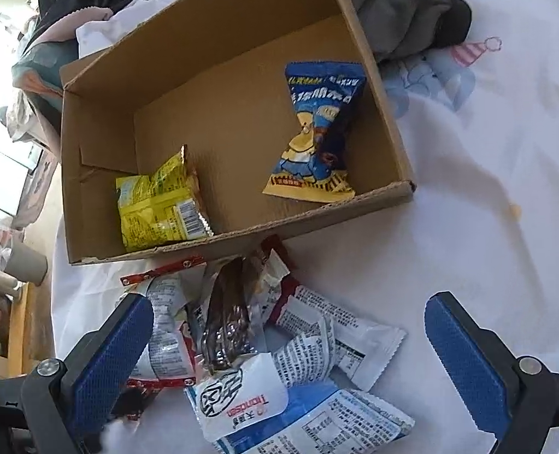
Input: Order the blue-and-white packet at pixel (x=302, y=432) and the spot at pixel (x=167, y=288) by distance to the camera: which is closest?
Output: blue-and-white packet at pixel (x=302, y=432)
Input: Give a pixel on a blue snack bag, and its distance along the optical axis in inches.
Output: (x=318, y=133), 8.6 inches
